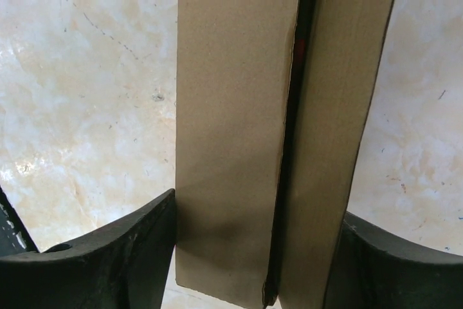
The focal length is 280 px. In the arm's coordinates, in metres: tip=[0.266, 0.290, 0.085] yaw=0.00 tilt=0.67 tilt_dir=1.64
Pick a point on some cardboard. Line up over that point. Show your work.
Cardboard: at (235, 32)
Going straight down, the gripper lands at: (243, 194)
Gap right in the picture ≈ 0.000 m
Gap up in the picture ≈ 0.073 m
Picture right, in the arm's axes = (cos(yaw), sin(yaw)) = (cos(0.00), sin(0.00)) = (1.000, 0.000)
Picture up, in the arm's axes = (-sin(yaw), cos(yaw)) = (0.000, 1.000)
Move = gap right * picture right + gap up * picture up = 0.000 * (1.000, 0.000) + 0.073 * (0.000, 1.000) = (0.000, 0.073) m
New position = tip + move = (0.266, 0.290) + (0.000, 0.073) = (0.266, 0.363) m
Distance to move = sqrt(0.000^2 + 0.073^2) = 0.073 m
Lined up to begin with (within 0.02 m)? 0.073 >= 0.02, so no
